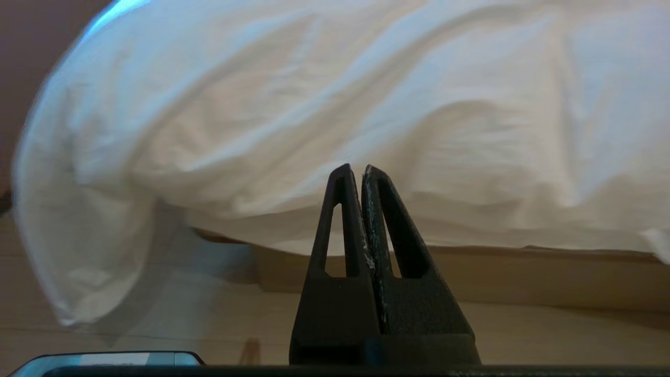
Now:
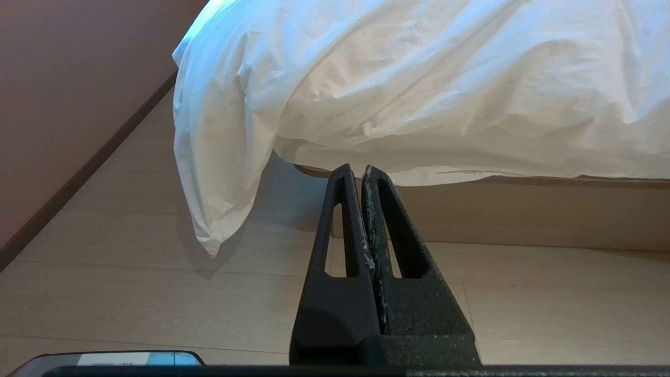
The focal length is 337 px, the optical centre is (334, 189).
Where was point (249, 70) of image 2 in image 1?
[73, 134]
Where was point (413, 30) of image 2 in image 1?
[292, 80]
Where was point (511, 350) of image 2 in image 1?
out of view
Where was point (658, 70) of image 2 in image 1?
[603, 139]
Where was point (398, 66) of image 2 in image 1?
[268, 129]
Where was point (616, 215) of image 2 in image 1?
[579, 279]
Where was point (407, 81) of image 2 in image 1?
[279, 149]
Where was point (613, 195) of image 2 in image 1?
[572, 261]
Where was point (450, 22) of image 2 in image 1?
[341, 69]
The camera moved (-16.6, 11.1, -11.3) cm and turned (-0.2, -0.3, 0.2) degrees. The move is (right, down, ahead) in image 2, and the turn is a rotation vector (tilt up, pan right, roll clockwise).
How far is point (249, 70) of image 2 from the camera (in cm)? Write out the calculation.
Same point in image 1: (73, 134)
Lens distortion: small
Without the rotation = (73, 134) rotated by (0.2, 0.3, -0.2) degrees = (75, 134)
Disparity in x = 75 - 249 = -174 px
Pixels from centre = 75 - 334 = -259 px
Depth = (focal length * move right - pixels from centre * move ahead) / disparity = (337 * (-16.6) - (-259) * (-11.3)) / (-174) = (-5594.2 - 2926.7) / (-174) = -8520.9 / (-174) = 49.0 cm
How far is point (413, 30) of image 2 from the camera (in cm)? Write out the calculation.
Same point in image 1: (292, 80)
Lens distortion: small
Without the rotation = (292, 80) rotated by (0.2, 0.3, -0.2) degrees = (293, 79)
Disparity in x = 293 - 413 = -120 px
Pixels from centre = 293 - 334 = -41 px
Depth = (focal length * move right - pixels from centre * move ahead) / disparity = (337 * (-16.6) - (-41) * (-11.3)) / (-120) = (-5594.2 - 463.3) / (-120) = -6057.5 / (-120) = 50.5 cm
